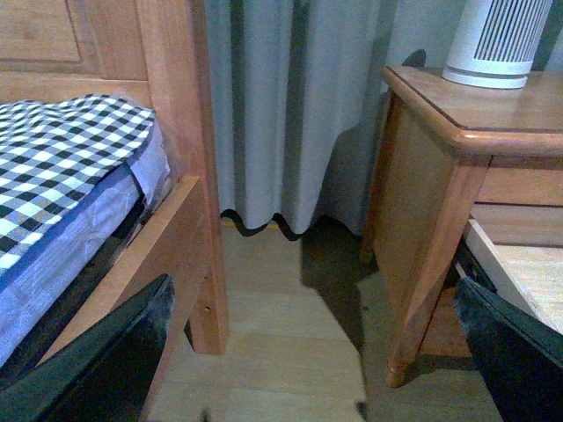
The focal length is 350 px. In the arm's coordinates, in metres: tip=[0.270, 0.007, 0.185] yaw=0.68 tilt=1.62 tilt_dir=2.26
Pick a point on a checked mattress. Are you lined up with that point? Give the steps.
Checked mattress: pixel (62, 168)
Where the gripper would land if it went straight down: below the image
Error right in the image ~ -0.184 m
Error up in the image ~ 0.183 m
Image right, in the arm's axes = (cos(yaw), sin(yaw)) = (cos(0.68), sin(0.68)) = (0.778, 0.629)
Image up, in the arm's axes = (-sin(yaw), cos(yaw)) = (-0.629, 0.778)
Move = error right * image right + error up * image up = -0.184 * (0.778, 0.629) + 0.183 * (-0.629, 0.778) = (-0.258, 0.027) m
New position = tip + move = (0.270, 0.007) + (-0.258, 0.027) = (0.012, 0.034) m
Length of the move = sqrt((-0.258)**2 + 0.027**2) = 0.259 m
Lined up (within 0.02 m)? 0.259 >= 0.02, so no
